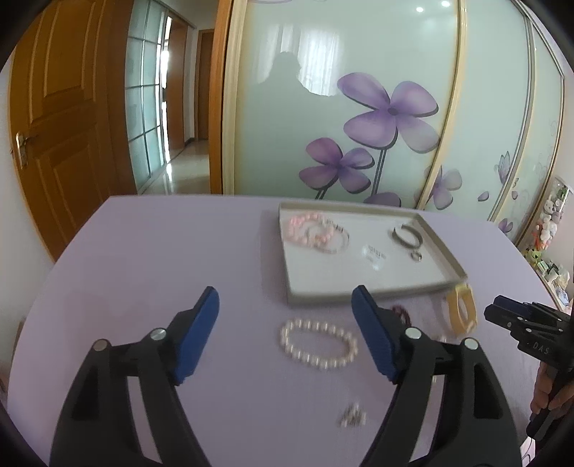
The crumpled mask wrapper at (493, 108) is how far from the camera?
No crumpled mask wrapper in view, so I can't say.
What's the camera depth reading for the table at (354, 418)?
5.5 inches.
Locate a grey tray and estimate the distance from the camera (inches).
(335, 274), 11.4 inches
